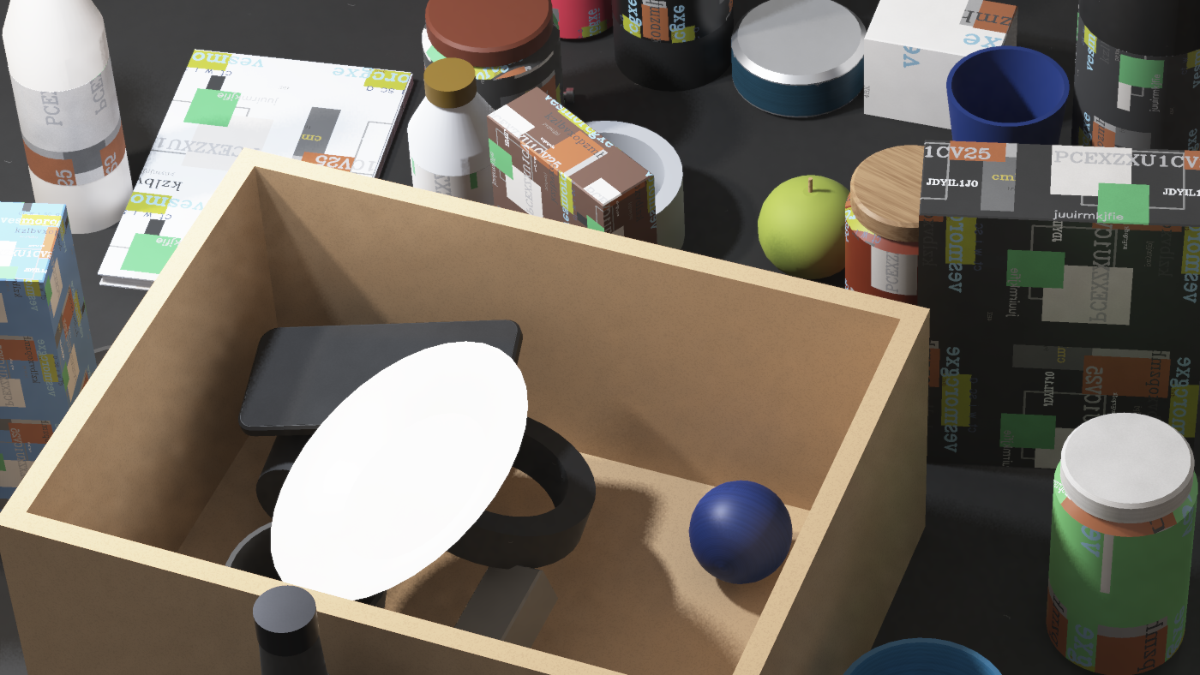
* **camera range to the box seen at (1056, 294):** 2.11 m
* **nearer to lens (the point at (1113, 626) / the point at (185, 164)):** the point at (1113, 626)
* **the plate seen at (399, 470) range from camera:** 2.08 m
* **the ball seen at (741, 532) depth estimate:** 2.11 m
